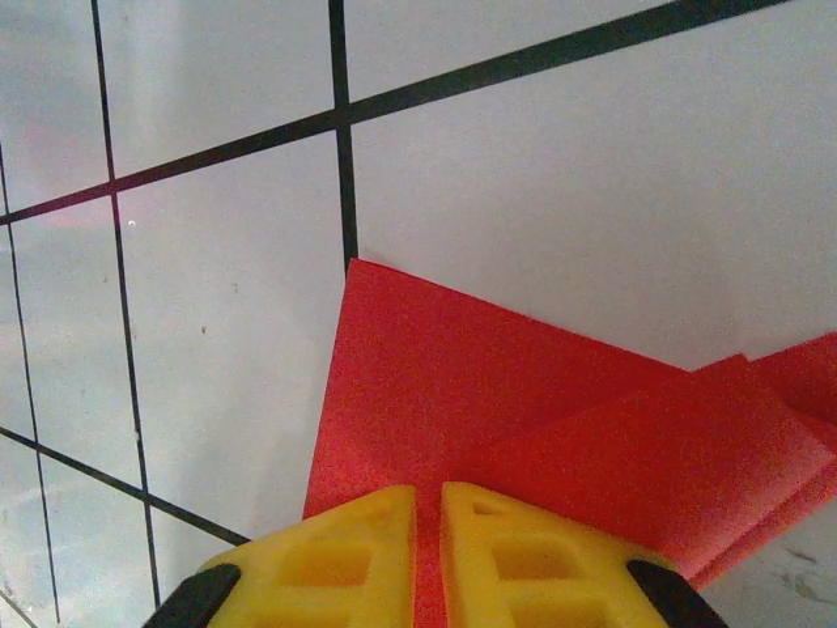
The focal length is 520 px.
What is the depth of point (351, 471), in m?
0.105
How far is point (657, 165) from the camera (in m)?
0.068
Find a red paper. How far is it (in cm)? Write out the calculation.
Position in the image: (675, 467)
Edge pixels: (624, 399), (689, 576)
Size in pixels = sqrt((689 - 624)**2 + (576 - 399)**2) = 189 px
Physical size ~ 2.5 cm
Depth = focal length * physical size / size in pixels = 520 * 2.5 / 189 = 6.9 cm
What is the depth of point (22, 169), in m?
0.202
